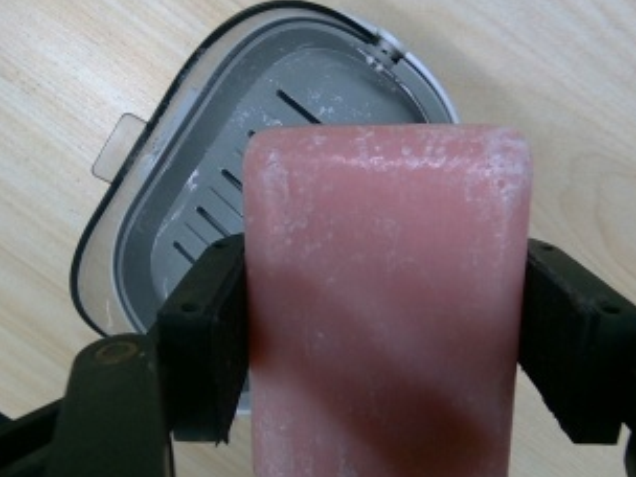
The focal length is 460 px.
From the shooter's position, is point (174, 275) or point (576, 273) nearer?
point (576, 273)

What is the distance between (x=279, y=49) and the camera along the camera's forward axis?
144 millimetres

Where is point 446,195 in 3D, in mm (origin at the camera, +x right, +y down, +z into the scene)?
(21, -7, 74)

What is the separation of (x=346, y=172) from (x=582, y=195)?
139mm

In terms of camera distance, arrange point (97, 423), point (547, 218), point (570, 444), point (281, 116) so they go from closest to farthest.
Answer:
point (97, 423)
point (281, 116)
point (547, 218)
point (570, 444)

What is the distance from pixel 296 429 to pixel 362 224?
4.1cm

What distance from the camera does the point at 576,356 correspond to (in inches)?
2.75

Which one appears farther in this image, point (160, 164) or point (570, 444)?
point (570, 444)

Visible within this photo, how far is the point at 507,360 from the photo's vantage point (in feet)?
0.261

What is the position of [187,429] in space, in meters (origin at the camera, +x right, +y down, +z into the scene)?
(-0.021, 0.031, 0.075)

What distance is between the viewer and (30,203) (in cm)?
19.9

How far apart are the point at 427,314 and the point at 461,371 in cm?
1.2

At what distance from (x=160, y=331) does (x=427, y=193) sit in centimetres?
4.8

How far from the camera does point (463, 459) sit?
82mm

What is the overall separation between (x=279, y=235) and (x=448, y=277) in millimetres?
30

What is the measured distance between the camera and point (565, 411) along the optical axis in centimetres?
7.2

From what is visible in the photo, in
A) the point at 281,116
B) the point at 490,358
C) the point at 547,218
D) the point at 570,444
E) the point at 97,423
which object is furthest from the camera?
the point at 570,444

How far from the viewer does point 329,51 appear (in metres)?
0.141

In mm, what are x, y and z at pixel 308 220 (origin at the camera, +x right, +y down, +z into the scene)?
(-2, -3, 79)

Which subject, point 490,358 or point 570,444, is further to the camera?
point 570,444

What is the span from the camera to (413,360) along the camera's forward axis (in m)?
0.080

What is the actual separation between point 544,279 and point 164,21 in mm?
162

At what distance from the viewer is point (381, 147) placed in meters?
0.075
